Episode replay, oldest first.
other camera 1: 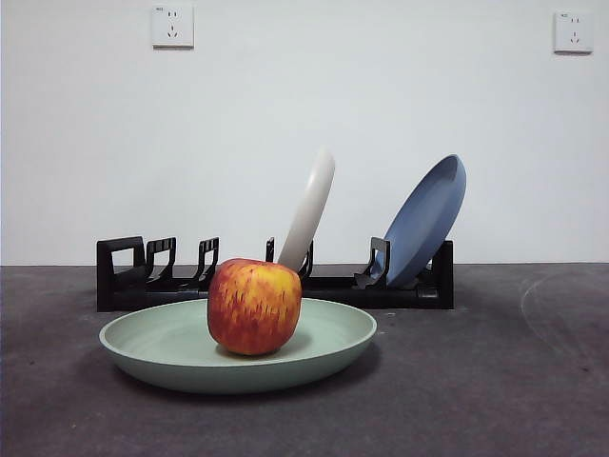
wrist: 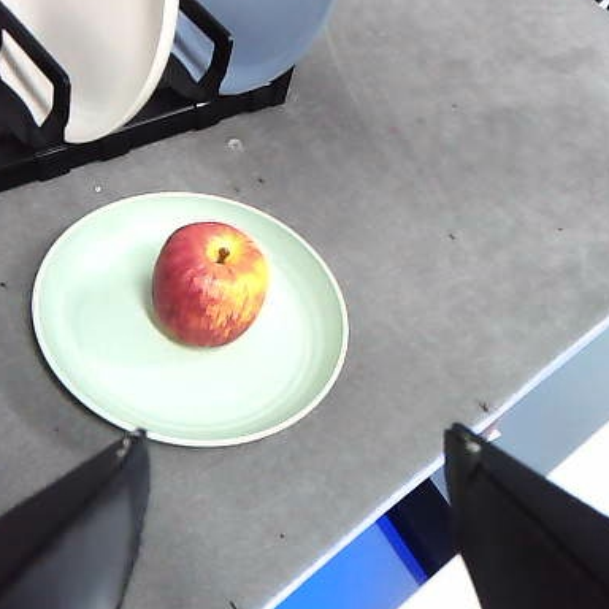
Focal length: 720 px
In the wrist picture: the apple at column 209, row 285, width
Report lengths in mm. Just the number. 73
